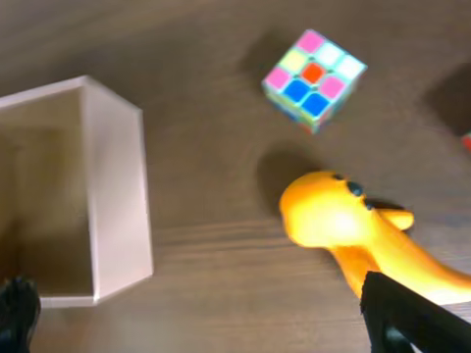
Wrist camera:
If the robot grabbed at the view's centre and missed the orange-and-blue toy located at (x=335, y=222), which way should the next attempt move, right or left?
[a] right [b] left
[a] right
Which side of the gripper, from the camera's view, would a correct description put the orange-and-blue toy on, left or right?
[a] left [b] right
[b] right
